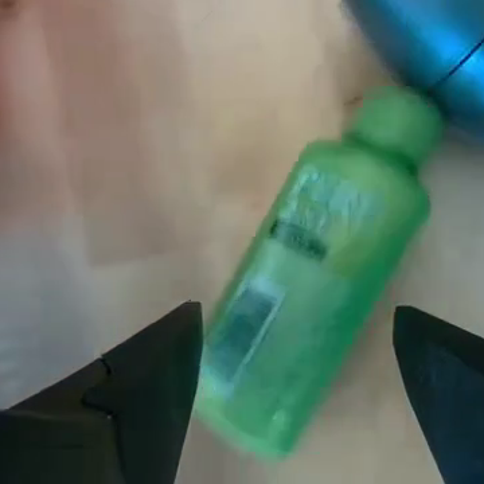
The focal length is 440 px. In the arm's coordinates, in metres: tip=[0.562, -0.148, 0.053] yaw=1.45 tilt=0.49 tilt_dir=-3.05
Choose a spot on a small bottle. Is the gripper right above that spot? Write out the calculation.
Small bottle: at (312, 309)
Where the gripper would land: (300, 319)
Error right in the picture ≈ 0.003 m
Error up in the picture ≈ 0.003 m
Picture right, in the arm's axes = (cos(yaw), sin(yaw)) = (cos(1.45), sin(1.45)) = (0.121, 0.993)
Picture up, in the arm's axes = (-sin(yaw), cos(yaw)) = (-0.993, 0.121)
Move = error right × picture right + error up × picture up = 0.003 × (0.121, 0.993) + 0.003 × (-0.993, 0.121) = (-0.003, 0.003) m
Target = tip + move = (0.562, -0.148) + (-0.003, 0.003) = (0.559, -0.145) m
Length of the move = √((-0.003)² + 0.003²) = 0.004 m
Lined up (within 0.02 m)? 0.004 < 0.02, so yes
